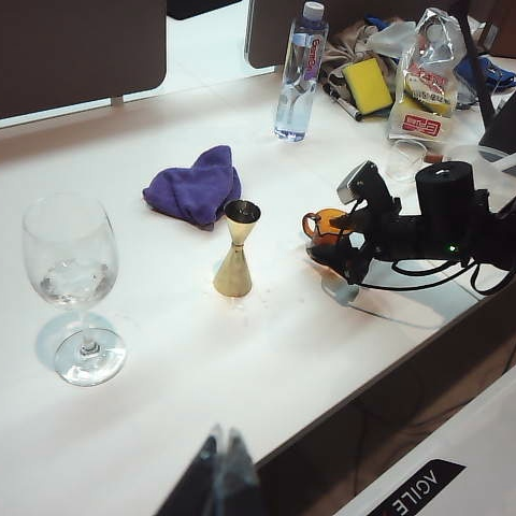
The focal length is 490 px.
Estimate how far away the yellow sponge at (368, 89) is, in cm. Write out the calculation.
Physical size ≈ 10.6 cm
Opposite edges: (358, 62), (377, 110)
Apparent size = √((377 − 358)² + (110 − 62)²) = 52 px
Depth = focal length × physical size ÷ apparent size = 490 × 10.6 ÷ 52 = 99.9 cm
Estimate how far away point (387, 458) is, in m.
1.25
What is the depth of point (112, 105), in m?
0.94
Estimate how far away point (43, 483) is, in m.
0.45
